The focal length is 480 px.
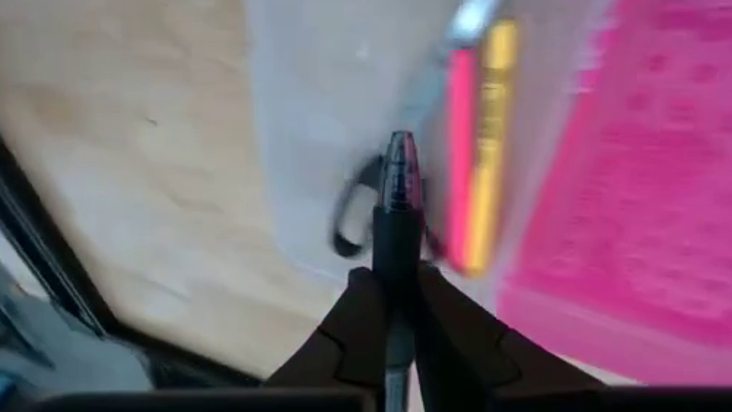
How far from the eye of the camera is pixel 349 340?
0.071 metres

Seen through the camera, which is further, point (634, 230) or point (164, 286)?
point (164, 286)

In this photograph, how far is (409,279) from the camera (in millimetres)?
99

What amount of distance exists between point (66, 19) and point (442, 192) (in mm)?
253

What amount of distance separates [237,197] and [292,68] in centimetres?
13.1

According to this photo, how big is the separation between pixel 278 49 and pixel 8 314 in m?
4.470

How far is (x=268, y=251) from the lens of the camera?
369 millimetres

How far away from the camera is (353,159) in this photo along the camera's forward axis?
0.261 meters

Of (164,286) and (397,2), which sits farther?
(164,286)

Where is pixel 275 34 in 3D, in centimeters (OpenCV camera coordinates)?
(-4.3, -8.2, 22.4)

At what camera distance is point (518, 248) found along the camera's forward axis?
258 mm

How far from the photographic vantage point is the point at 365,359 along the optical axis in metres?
0.065

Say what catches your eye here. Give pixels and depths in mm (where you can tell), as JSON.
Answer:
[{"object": "yellow pen", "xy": [494, 138], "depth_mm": 212}, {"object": "black pen", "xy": [397, 211], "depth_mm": 92}, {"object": "pink pen", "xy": [460, 153], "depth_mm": 218}, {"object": "clear tray", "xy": [331, 94]}]

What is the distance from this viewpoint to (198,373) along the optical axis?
57.0 centimetres

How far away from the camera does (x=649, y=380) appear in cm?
29.4

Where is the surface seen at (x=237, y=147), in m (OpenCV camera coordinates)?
(-0.082, -0.037, 0.299)

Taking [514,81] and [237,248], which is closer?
[514,81]

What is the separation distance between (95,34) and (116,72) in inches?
0.99
